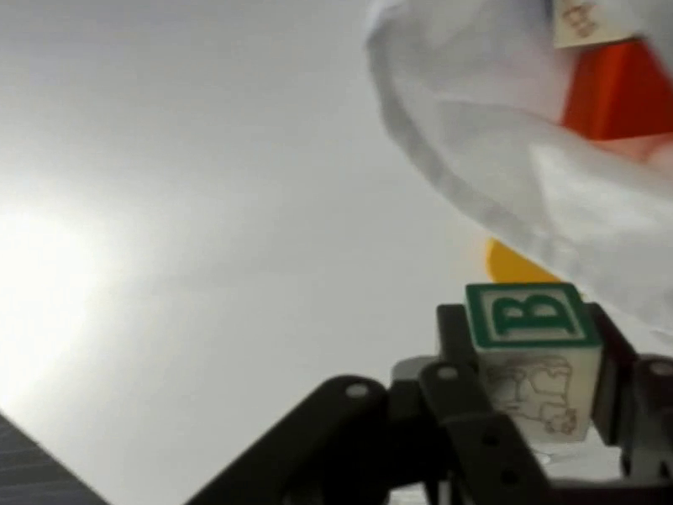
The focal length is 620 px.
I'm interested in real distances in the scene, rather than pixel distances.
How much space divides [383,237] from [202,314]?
12.1cm

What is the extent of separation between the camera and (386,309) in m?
0.36

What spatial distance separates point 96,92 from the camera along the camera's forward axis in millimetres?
265

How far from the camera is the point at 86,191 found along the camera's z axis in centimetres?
30.4

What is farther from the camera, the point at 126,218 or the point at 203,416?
the point at 203,416

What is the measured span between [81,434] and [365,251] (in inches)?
11.20

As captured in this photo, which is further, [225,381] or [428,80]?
[225,381]

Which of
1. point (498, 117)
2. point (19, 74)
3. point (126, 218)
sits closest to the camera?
point (498, 117)

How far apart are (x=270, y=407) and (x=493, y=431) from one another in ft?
1.18

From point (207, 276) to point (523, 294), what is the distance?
22.4cm

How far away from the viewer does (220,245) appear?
326 millimetres

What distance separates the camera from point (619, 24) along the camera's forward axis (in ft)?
0.65

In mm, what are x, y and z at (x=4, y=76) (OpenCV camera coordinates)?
(-129, -69, 263)

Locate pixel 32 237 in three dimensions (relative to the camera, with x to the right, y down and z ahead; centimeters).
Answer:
(-14.9, -0.7, 32.7)

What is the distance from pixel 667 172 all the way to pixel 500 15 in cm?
8.3

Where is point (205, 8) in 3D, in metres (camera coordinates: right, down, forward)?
(-0.047, -0.089, 0.237)

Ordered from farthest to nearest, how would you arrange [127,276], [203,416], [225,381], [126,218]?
[203,416]
[225,381]
[127,276]
[126,218]

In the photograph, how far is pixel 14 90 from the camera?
0.27m

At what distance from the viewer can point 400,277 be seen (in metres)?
0.34

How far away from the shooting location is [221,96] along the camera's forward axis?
26.2cm

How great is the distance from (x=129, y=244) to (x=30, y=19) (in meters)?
0.12

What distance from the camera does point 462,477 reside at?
0.287 feet

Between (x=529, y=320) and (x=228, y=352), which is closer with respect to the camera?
(x=529, y=320)
